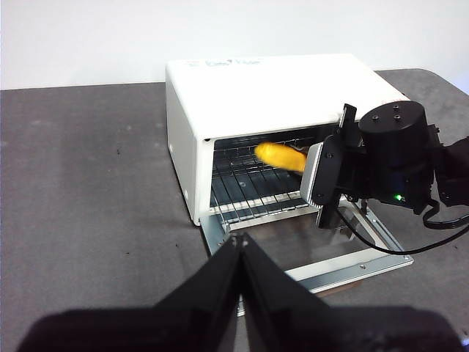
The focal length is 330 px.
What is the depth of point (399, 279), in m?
0.519
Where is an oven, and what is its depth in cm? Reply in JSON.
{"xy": [242, 96], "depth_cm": 47.8}
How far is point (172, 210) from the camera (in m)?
0.568
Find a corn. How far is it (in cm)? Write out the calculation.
Pixel: (280, 155)
Endpoints: (277, 167), (284, 144)
Span in pixels = √((284 - 277)² + (167 - 144)²) = 24 px
Actual span ≈ 3.3 cm
Depth = focal length · actual span / span in pixels = 330 · 3.3 / 24 = 45.4 cm
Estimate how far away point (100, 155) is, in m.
0.646
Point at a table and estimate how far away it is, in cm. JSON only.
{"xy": [88, 184], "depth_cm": 59.0}
